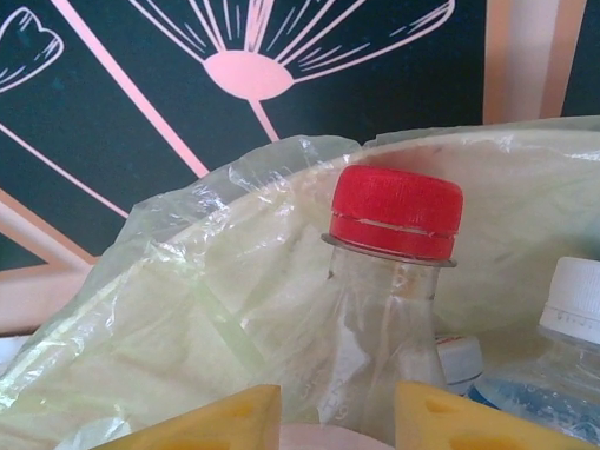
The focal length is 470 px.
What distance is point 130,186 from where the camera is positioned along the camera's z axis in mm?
314

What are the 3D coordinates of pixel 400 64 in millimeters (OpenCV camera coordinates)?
(49, -79, 228)

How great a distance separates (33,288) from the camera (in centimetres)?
44.0

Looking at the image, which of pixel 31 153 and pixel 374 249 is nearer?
pixel 374 249

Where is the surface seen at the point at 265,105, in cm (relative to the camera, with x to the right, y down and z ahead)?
(-1.8, -6.4, 25.3)

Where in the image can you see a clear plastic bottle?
[390, 305]

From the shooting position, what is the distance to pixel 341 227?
0.377 ft

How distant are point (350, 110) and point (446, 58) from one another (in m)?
0.056

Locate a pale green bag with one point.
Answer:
(176, 329)

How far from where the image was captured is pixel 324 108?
0.254 metres

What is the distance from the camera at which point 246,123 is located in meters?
0.264

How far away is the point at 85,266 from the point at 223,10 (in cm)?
27.8

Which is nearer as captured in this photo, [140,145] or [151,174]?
[140,145]

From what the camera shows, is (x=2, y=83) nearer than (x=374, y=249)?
No

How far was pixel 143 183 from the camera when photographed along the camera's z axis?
1.016 feet

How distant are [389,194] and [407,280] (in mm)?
22

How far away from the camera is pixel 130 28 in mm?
217

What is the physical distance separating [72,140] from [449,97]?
8.46 inches

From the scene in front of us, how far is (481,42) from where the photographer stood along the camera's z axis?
0.217 metres
